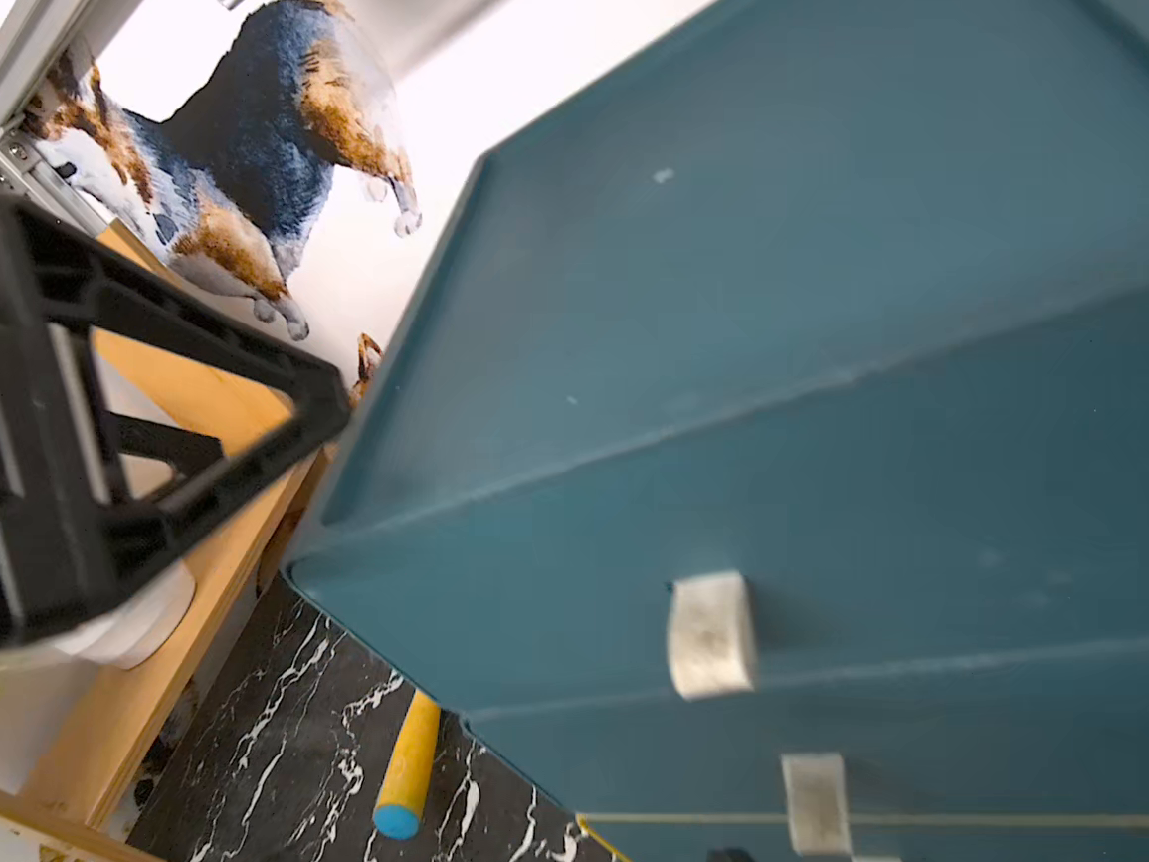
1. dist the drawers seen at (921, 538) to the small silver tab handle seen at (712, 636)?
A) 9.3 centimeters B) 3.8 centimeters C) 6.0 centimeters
B
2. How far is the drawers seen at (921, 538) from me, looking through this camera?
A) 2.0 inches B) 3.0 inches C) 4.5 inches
C
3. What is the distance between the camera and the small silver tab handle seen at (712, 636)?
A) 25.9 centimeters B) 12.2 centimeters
B
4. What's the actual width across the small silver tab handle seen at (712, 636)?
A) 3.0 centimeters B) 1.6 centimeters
B
